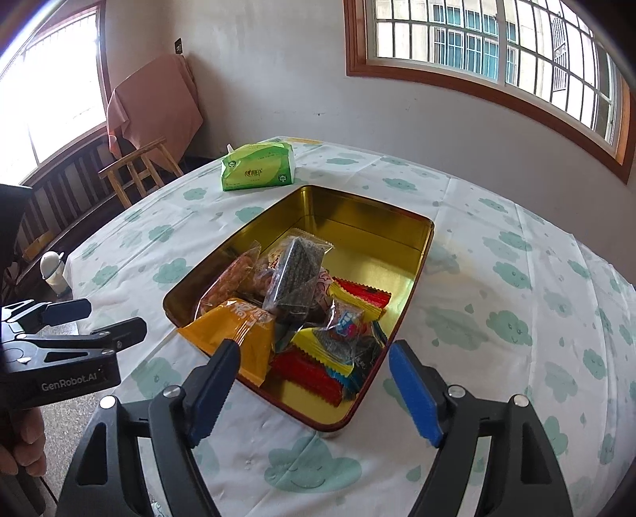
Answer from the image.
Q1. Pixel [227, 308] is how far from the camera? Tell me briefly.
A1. Looks like 168 millimetres.

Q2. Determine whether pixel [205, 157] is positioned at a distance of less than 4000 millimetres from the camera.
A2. Yep.

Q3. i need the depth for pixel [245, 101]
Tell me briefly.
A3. 1430 millimetres or so.

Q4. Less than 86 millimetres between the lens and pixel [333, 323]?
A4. Nope.

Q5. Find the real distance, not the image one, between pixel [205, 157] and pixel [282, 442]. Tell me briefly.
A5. Roughly 2607 millimetres.

